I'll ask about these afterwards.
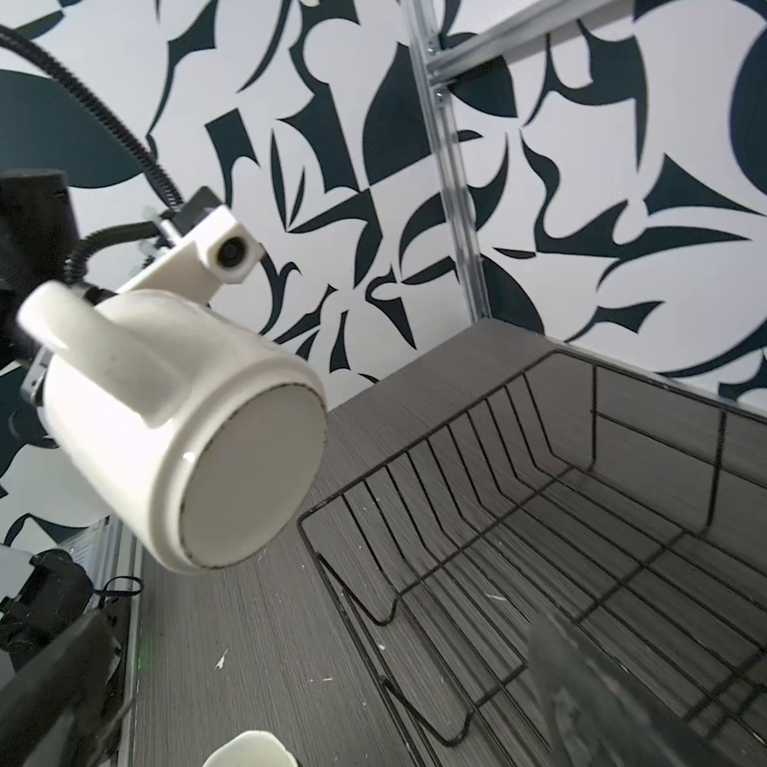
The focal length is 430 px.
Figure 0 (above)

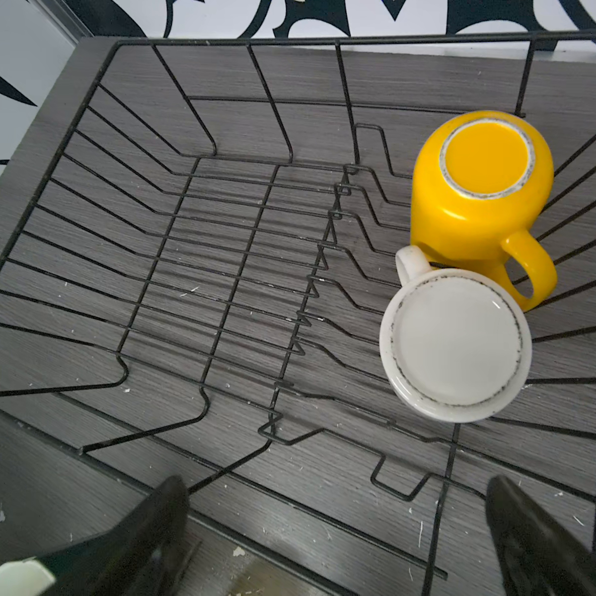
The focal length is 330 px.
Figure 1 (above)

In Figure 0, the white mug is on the left.
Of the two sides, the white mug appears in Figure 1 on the right.
